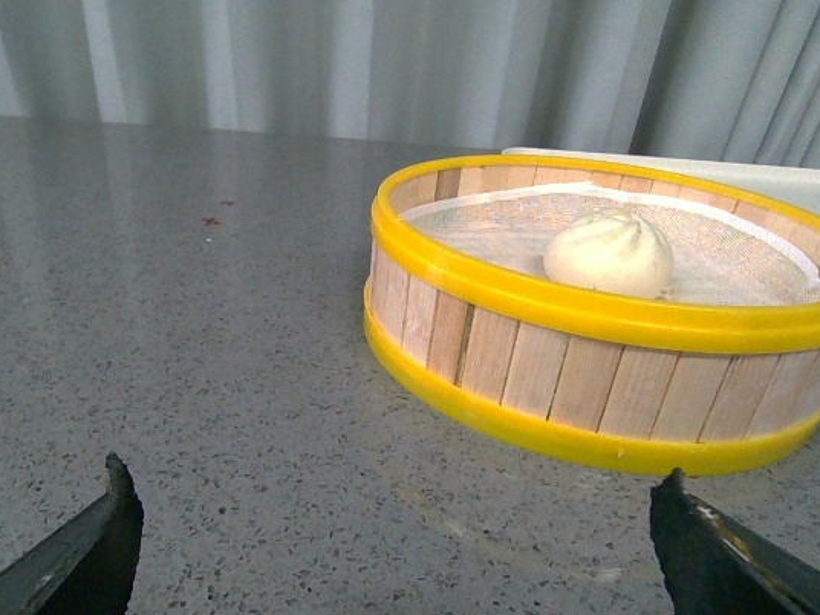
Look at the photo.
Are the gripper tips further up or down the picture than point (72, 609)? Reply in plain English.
In the picture, the gripper tips appear further up.
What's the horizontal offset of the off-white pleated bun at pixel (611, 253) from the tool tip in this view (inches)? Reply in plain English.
The arm's lateral step to align the jaws with the off-white pleated bun at pixel (611, 253) is 4.5 inches right.
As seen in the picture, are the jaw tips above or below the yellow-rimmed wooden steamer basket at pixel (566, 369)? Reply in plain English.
The jaw tips appear below the yellow-rimmed wooden steamer basket at pixel (566, 369) in the picture.
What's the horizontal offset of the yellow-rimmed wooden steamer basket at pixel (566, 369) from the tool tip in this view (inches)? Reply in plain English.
The arm's lateral step to align the jaws with the yellow-rimmed wooden steamer basket at pixel (566, 369) is 2.8 inches right.
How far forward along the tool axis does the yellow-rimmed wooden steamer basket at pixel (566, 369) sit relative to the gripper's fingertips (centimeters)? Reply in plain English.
In the gripper's forward direction, the gap from the tips to the yellow-rimmed wooden steamer basket at pixel (566, 369) measures 10.9 centimeters.
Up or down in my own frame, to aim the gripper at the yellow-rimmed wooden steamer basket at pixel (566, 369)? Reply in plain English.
In gripper coordinates, pointing straight at the yellow-rimmed wooden steamer basket at pixel (566, 369) requires the gripper to move down.
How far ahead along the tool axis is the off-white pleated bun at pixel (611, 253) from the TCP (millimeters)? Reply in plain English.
Ignoring sideways offset, the off-white pleated bun at pixel (611, 253) is ahead of the fingertips along the gripper's axis by 187 millimeters.
